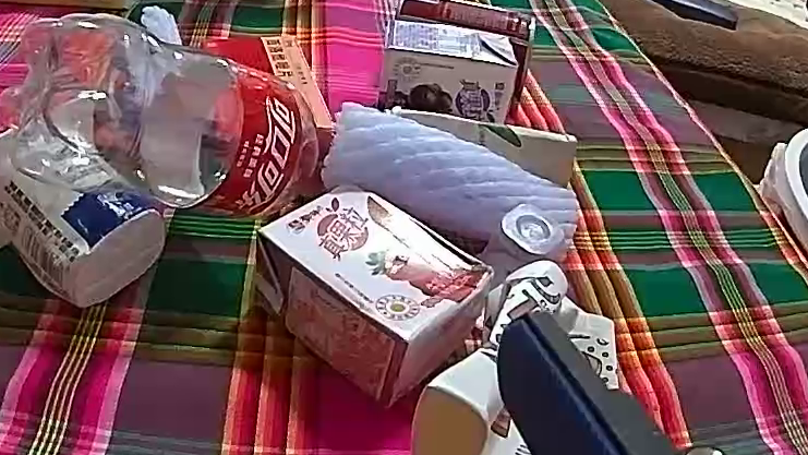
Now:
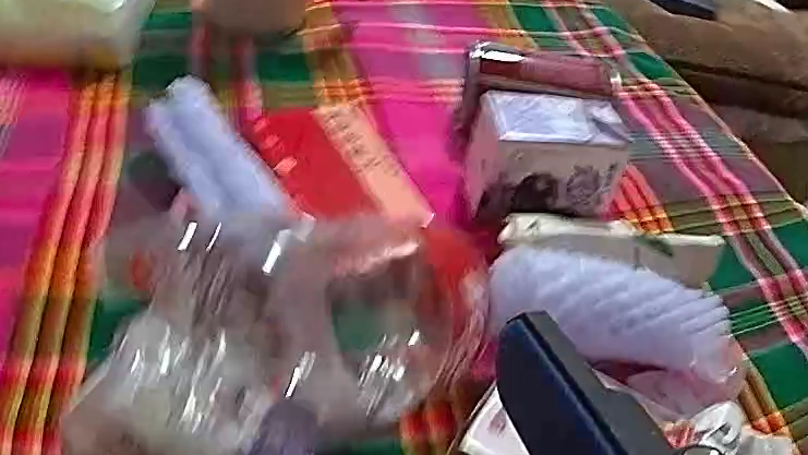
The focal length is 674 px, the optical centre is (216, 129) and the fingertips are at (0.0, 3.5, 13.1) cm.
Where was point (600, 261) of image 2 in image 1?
[438, 134]
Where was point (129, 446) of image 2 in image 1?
[10, 193]
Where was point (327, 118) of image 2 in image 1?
[266, 43]
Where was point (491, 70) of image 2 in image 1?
[413, 11]
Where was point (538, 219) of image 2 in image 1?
[406, 110]
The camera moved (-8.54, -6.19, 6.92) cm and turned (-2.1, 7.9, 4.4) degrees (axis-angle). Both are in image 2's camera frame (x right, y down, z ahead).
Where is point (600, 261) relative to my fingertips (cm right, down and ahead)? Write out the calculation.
Same point in image 1: (438, 134)
Lens distortion: too large to triangulate
Estimated depth ≈ 20.3 cm
Right of the camera ≈ 13.3 cm
Down from the camera ≈ 4.6 cm
Offset = (right, down, depth) − fingertips = (13.3, 4.6, 20.3) − (0.0, 3.5, 13.1) = (13.3, 1.1, 7.2) cm
Between the fingers? no
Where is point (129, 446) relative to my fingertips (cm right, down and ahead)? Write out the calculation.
Same point in image 1: (10, 193)
Lens distortion: too large to triangulate
Estimated depth ≈ 16.7 cm
Right of the camera ≈ -2.4 cm
Down from the camera ≈ 8.6 cm
Offset = (right, down, depth) − fingertips = (-2.4, 8.6, 16.7) − (0.0, 3.5, 13.1) = (-2.4, 5.1, 3.6) cm
Between the fingers? no
